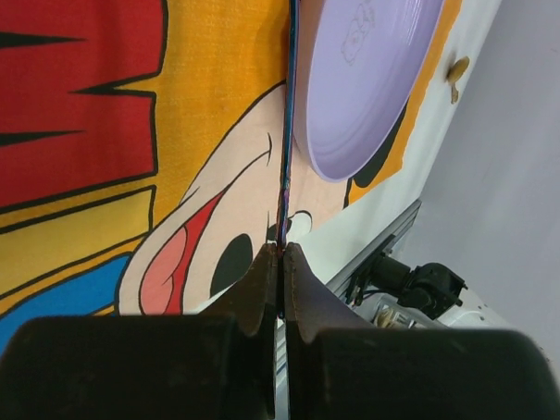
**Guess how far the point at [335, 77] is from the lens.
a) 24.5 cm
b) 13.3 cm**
a

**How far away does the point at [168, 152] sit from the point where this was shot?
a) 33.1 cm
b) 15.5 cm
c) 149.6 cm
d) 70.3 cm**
b

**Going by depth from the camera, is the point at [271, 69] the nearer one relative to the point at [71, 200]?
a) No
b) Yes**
a

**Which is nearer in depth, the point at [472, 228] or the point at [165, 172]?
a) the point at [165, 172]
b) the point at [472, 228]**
a

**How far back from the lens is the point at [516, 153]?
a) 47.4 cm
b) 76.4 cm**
b

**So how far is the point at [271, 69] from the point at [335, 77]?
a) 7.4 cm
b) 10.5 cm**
a

